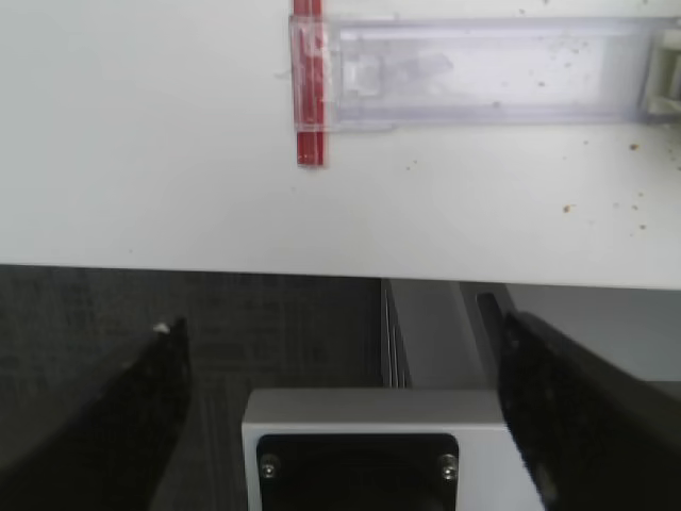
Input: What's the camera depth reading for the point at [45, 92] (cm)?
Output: From where the picture was taken, the point at [45, 92] is about 20.1 cm away.
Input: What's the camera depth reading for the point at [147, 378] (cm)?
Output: From where the picture was taken, the point at [147, 378] is about 10.0 cm away.
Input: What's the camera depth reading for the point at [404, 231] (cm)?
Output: From where the picture was taken, the point at [404, 231] is about 21.0 cm away.
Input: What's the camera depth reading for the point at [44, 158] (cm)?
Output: From where the picture was taken, the point at [44, 158] is about 21.1 cm away.
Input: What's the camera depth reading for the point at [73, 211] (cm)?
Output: From where the picture was taken, the point at [73, 211] is about 21.8 cm away.
